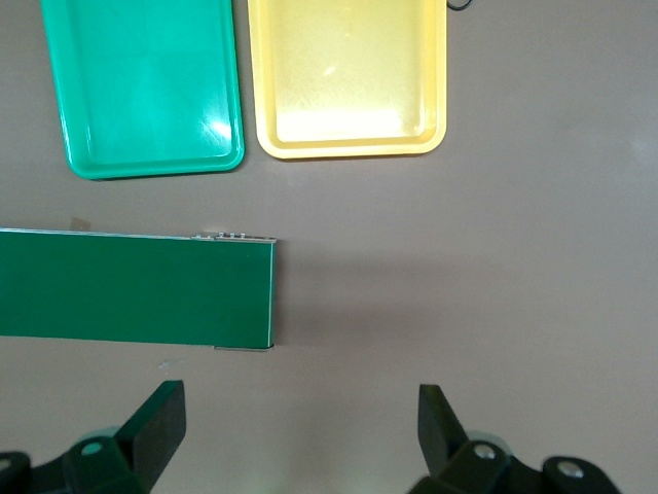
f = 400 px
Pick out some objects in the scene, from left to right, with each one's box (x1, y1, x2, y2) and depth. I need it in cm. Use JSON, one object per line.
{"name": "green plastic tray", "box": [0, 228, 276, 349], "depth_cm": 54.6}
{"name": "green plastic tray", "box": [41, 0, 244, 179], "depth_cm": 56.7}
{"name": "yellow plastic tray", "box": [249, 0, 446, 158], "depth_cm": 56.6}

